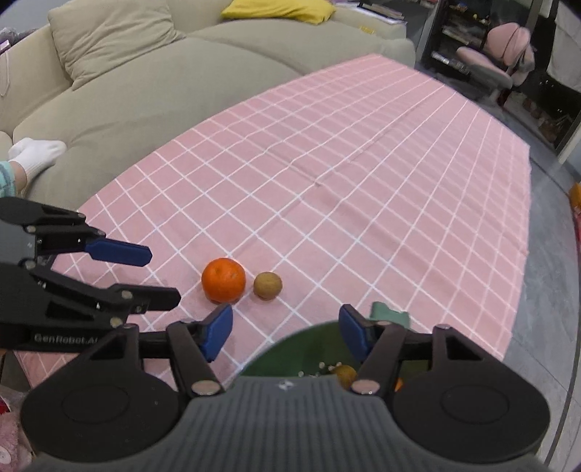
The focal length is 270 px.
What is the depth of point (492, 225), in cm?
35.1
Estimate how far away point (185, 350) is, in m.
0.075
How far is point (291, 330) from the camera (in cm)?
25.4
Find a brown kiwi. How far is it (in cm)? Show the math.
Position in the image: (268, 286)
Opposite edges: (255, 277), (279, 294)
Size in pixels = sqrt((279 - 255)**2 + (294 - 277)**2) = 29 px
True size ~ 2.7 cm
Depth = focal length * true size / size in pixels = 270 * 2.7 / 29 = 25.1 cm
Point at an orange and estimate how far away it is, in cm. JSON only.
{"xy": [223, 280], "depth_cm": 24.1}
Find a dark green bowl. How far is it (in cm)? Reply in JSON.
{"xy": [309, 349], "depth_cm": 18.8}
